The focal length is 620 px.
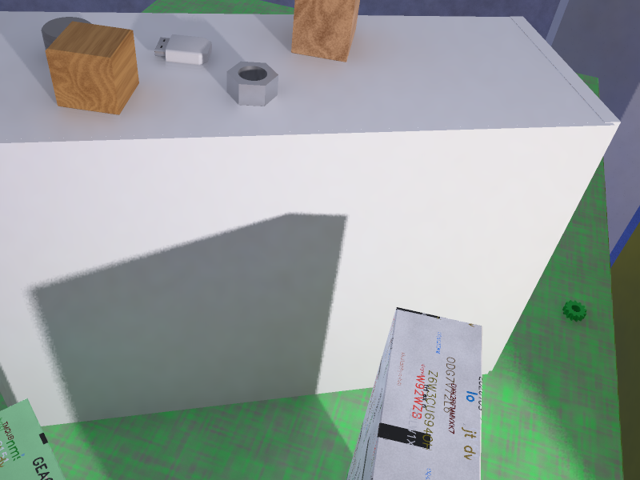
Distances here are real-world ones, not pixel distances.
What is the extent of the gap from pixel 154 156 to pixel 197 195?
0.148 ft

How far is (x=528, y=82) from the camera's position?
0.51m

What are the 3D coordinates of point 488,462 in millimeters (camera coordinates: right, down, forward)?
(172, 228, 632)

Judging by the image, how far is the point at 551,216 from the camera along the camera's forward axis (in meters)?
0.54

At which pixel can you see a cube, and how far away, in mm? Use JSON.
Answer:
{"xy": [94, 67], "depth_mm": 394}

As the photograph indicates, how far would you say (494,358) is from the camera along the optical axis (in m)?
0.69

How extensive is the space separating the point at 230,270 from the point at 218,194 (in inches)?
3.26

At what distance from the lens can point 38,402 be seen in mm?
584

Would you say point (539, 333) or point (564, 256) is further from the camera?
point (564, 256)

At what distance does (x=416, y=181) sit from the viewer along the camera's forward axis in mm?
476

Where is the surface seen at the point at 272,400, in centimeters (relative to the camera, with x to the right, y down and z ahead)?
(-5.1, 17.1, 65.8)

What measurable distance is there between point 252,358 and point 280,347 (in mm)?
30

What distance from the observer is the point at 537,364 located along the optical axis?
72.7 centimetres

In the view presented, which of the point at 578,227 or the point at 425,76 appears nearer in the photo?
the point at 425,76

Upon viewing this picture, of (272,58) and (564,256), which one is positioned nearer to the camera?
(272,58)

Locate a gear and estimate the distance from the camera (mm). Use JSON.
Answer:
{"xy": [576, 307], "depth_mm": 790}

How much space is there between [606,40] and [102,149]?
1.55 meters

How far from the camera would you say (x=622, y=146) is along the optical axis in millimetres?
1763

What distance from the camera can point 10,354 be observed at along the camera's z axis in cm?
52.7

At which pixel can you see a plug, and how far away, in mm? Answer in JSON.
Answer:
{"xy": [184, 49], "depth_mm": 471}

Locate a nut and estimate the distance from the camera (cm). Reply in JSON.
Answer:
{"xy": [252, 89], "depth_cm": 43.4}
